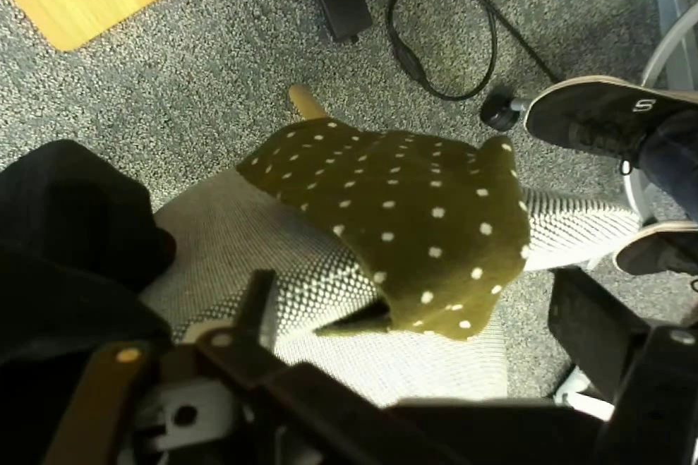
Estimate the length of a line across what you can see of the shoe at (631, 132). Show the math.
Actual span ≈ 11.5 cm
Edges: (627, 160), (639, 86)
Span in the image = √((639 - 627)² + (160 - 86)²) = 75 px
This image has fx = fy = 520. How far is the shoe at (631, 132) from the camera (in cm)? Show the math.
Depth = focal length · actual span / span in the image = 520 · 11.5 / 75 = 79.7 cm
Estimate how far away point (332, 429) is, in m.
0.081
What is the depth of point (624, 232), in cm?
22.2
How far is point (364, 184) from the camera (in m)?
0.187
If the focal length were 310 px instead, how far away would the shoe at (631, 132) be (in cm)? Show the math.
Depth = focal length · actual span / span in the image = 310 · 11.5 / 75 = 47.5 cm
